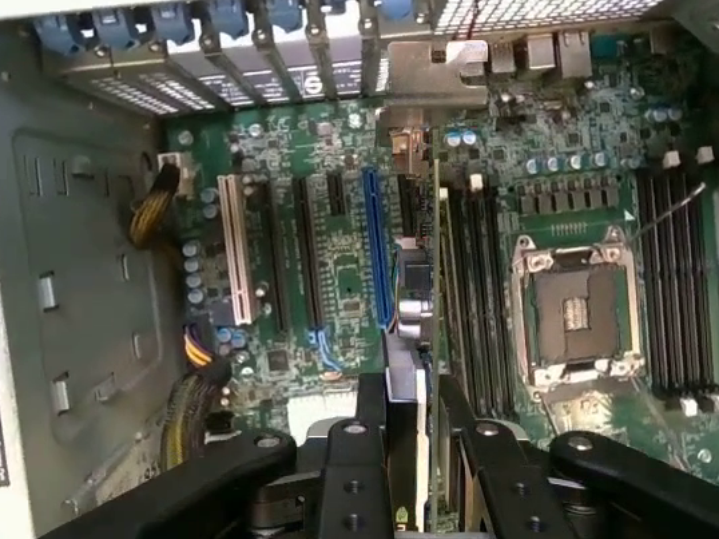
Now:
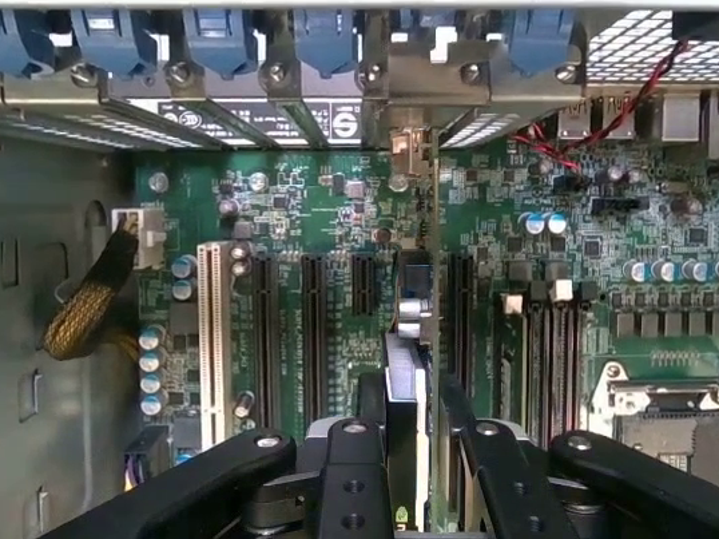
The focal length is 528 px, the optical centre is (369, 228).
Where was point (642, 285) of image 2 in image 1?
[538, 178]
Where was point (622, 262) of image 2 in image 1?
[521, 163]
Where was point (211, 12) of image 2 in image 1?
[223, 2]
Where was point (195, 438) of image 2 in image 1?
[229, 316]
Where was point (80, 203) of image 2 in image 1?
[137, 151]
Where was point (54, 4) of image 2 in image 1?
[161, 1]
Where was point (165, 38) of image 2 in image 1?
[198, 21]
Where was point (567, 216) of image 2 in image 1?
[478, 133]
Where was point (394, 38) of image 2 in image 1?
[323, 9]
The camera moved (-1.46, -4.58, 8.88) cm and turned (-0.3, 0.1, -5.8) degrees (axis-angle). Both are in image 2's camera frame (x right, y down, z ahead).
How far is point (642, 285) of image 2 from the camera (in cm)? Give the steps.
Match in image 1: (538, 178)
Lens distortion: small
Corrected for the turn = (538, 178) rotated by (0.3, -0.1, 5.8) degrees = (541, 193)
Disparity in x = 541 - 642 = -101 px
Pixels from centre = 541 - 369 = 172 px
Depth = (focal length · move right - pixels from centre · move ahead) / disparity = (528 · (-1.46) - 172 · 8.88) / (-101) = (-770.88 - 1527.36) / (-101) = -2298.24 / (-101) = 22.8 cm
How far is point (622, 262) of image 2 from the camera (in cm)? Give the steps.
Match in image 1: (521, 163)
Lens distortion: small
Corrected for the turn = (521, 163) rotated by (0.3, -0.1, 5.8) degrees = (526, 176)
Disparity in x = 526 - 622 = -96 px
Pixels from centre = 526 - 369 = 157 px
Depth = (focal length · move right - pixels from centre · move ahead) / disparity = (528 · (-1.46) - 157 · 8.88) / (-96) = (-770.88 - 1394.16) / (-96) = -2165.04 / (-96) = 22.6 cm
